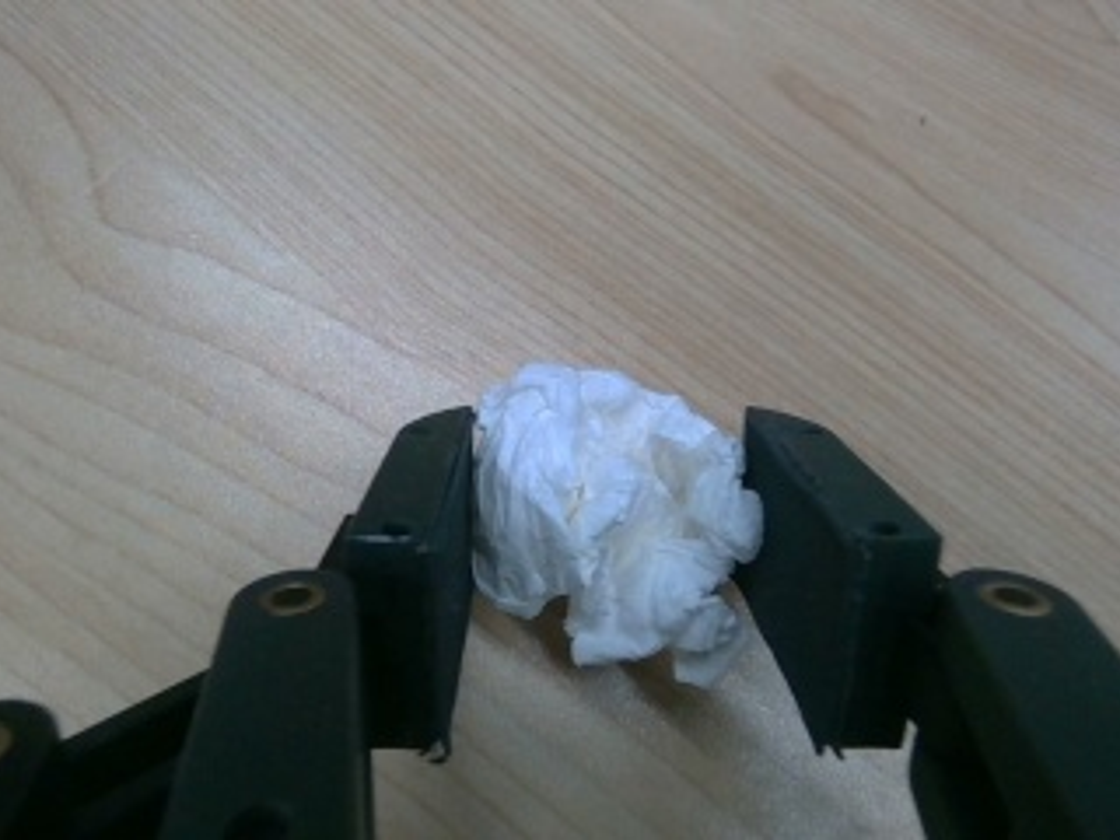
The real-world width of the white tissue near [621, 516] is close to 3 cm.
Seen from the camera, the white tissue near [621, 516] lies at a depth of 8 cm.
